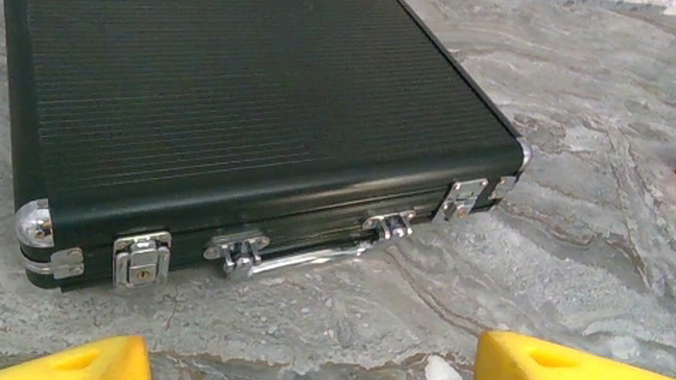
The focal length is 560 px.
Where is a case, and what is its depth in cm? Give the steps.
Pixel: (253, 127)
Opposite edges: (11, 133), (515, 133)
Size in the image = 515 - 11 = 504 px
Actual size ≈ 29.1 cm
Distance = focal length * actual size / size in the image = 560 * 29.1 / 504 = 32.3 cm
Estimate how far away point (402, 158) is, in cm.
31.6
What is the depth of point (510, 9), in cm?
64.0
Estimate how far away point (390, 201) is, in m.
0.319
